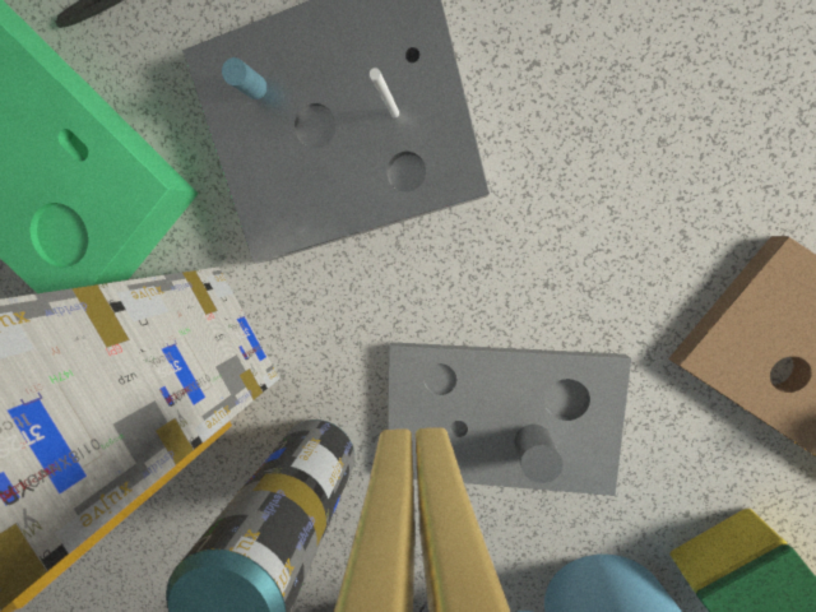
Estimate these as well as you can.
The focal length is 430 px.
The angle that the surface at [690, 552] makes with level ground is 90 deg.
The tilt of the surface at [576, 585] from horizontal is 84 deg.
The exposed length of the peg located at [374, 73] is 6.1 centimeters.
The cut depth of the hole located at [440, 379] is 0.3 centimeters.
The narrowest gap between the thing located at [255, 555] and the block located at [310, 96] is 11.3 centimeters.
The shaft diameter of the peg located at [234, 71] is 1.4 centimeters.
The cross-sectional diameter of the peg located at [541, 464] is 2.4 centimeters.
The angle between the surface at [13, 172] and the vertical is 90 deg.
